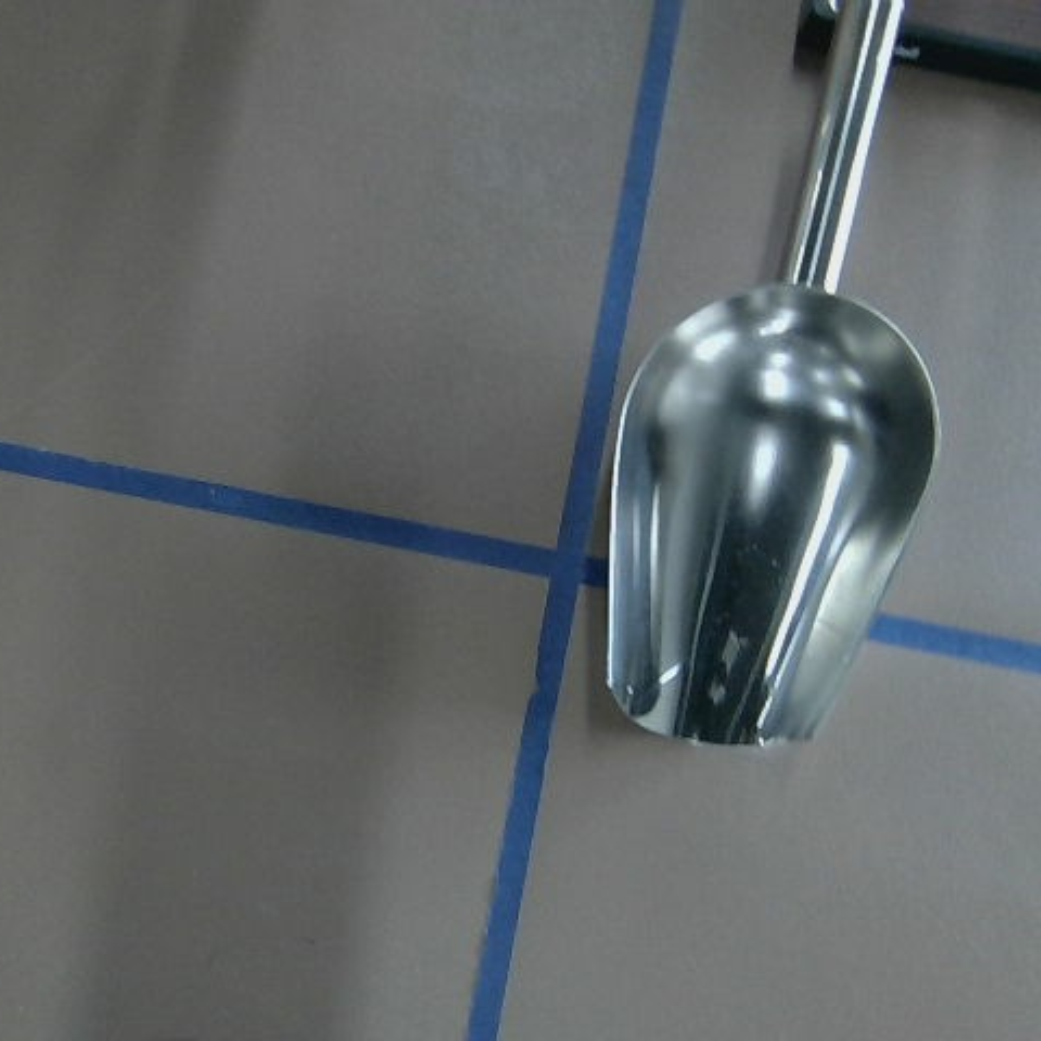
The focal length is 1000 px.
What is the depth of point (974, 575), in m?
0.34
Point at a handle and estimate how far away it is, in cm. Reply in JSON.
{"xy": [859, 59], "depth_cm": 30.2}
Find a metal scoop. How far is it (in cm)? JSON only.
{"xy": [777, 443], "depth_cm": 31.8}
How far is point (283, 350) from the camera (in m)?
0.35
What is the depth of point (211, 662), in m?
0.34
